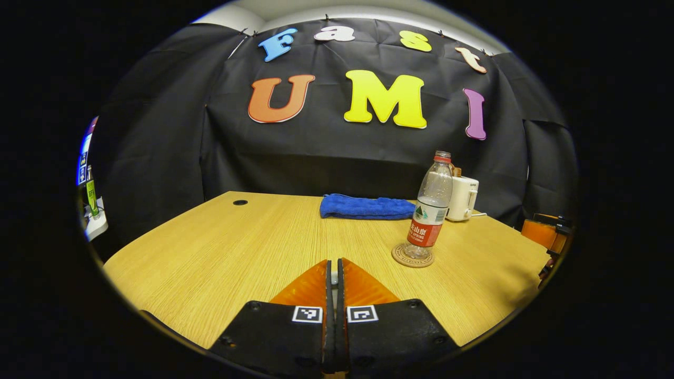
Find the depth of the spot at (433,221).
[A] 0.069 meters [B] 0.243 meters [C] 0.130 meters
B
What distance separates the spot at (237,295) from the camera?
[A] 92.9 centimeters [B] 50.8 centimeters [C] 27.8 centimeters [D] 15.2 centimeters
D
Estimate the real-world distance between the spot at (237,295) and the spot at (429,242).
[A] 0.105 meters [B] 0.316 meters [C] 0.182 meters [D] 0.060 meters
B
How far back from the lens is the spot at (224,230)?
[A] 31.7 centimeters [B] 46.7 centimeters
A
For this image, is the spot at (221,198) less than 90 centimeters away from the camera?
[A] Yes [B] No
A
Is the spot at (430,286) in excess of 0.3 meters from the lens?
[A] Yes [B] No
B
